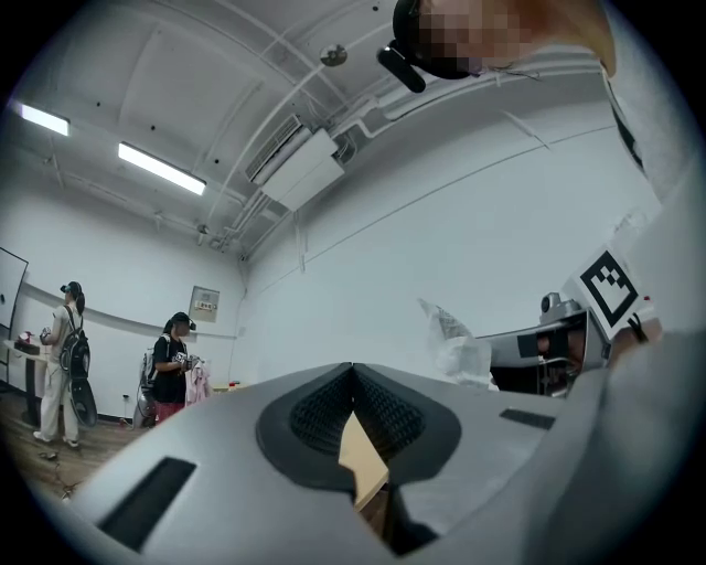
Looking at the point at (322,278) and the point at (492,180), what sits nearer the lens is the point at (492,180).
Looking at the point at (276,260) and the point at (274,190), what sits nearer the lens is the point at (274,190).
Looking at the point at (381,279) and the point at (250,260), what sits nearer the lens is the point at (381,279).
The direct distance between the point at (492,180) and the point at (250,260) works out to 3.82 m.
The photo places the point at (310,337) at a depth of 1.57 m.
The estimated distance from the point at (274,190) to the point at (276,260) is 1.05 m.
